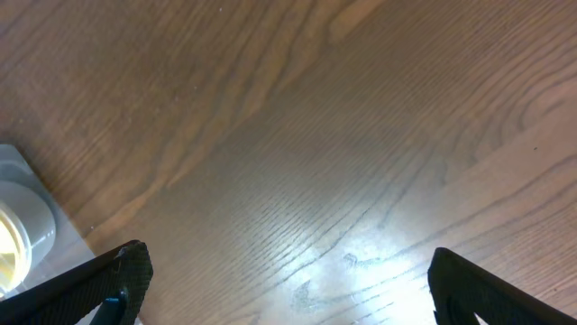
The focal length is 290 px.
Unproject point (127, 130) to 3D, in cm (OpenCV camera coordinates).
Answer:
(-16.5, -3.2, 30.4)

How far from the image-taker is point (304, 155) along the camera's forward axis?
29.9 centimetres

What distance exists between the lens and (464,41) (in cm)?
26.7

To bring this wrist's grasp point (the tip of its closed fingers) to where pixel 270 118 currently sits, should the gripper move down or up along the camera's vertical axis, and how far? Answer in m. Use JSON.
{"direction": "up", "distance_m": 0.077}

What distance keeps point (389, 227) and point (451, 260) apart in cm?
24.2

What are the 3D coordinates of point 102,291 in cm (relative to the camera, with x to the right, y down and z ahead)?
(-4.7, 3.3, 7.5)

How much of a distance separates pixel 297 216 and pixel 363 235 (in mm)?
74

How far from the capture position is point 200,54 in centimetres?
28.2

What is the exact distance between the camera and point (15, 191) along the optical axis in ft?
0.967

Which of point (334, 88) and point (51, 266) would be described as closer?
point (334, 88)

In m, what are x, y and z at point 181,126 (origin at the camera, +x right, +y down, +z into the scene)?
(-0.107, -0.035, 0.300)

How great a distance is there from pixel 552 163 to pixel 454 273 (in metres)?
0.301

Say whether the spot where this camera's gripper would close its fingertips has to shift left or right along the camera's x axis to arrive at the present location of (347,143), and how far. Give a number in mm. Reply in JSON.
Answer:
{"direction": "right", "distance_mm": 62}

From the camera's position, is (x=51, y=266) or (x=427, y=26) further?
(x=51, y=266)

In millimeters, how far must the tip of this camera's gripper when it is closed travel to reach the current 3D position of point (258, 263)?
251

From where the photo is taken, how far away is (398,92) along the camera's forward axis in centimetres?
28.0

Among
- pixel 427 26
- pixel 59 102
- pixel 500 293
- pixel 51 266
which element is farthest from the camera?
pixel 51 266

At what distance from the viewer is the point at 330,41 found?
0.895 feet

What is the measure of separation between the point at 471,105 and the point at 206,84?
25.8cm

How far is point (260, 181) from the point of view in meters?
0.308

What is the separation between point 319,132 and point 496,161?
0.179m

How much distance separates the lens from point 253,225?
320 mm

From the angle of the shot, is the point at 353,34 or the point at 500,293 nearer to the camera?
the point at 500,293

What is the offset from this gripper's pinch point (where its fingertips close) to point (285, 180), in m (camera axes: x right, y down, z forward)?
(0.000, -0.015, 0.212)

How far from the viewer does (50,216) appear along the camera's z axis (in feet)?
1.046

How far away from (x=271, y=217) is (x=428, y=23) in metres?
0.242

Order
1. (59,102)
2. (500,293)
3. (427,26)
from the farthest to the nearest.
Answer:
(59,102), (427,26), (500,293)
